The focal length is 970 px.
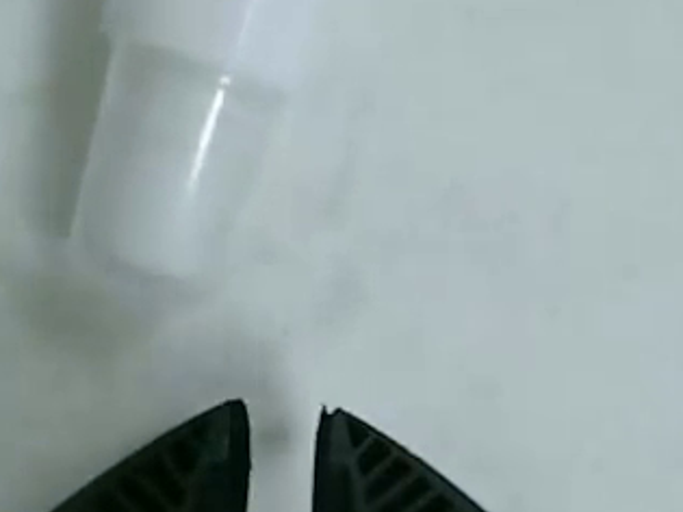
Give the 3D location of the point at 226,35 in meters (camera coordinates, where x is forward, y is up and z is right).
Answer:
(0.109, 0.024, -0.013)

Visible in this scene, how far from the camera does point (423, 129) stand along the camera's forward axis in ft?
0.451

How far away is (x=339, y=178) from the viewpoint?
0.136 m

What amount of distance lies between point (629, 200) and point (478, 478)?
0.156 ft

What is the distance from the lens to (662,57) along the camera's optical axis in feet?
0.476

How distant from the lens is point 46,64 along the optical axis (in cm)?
12.4

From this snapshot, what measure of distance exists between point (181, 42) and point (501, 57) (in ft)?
0.162

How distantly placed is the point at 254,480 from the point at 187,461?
0.074 feet

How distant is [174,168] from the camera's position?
4.43 inches

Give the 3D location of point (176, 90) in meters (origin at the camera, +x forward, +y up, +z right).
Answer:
(0.111, 0.018, -0.018)

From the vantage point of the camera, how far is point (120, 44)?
0.115 metres

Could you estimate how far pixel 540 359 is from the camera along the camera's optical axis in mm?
148

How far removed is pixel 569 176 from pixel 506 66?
19 mm

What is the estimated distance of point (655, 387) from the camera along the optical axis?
6.06 inches

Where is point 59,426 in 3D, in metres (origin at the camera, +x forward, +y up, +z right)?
(0.130, -0.023, -0.038)

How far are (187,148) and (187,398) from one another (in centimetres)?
3.9

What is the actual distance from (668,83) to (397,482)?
0.238 feet

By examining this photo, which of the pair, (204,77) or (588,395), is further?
(588,395)

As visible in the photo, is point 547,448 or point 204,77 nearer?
point 204,77

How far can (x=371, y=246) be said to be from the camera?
0.455 ft
